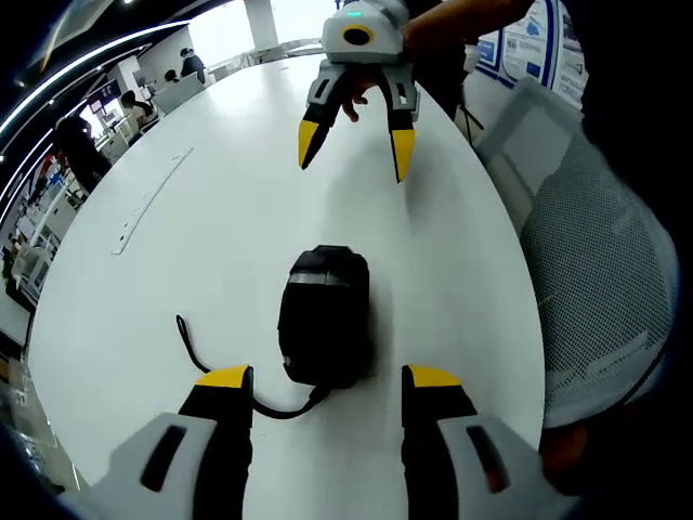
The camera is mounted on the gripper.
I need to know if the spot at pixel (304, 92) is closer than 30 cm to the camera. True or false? False.
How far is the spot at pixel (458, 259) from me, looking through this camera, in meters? 0.205 m.
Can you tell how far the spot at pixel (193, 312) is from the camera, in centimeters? 19.3 cm.
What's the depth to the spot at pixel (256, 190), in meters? 0.279 m.
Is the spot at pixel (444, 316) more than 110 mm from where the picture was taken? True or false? True.
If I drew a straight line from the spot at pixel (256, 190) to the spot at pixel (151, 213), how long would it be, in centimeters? 21.0 cm.
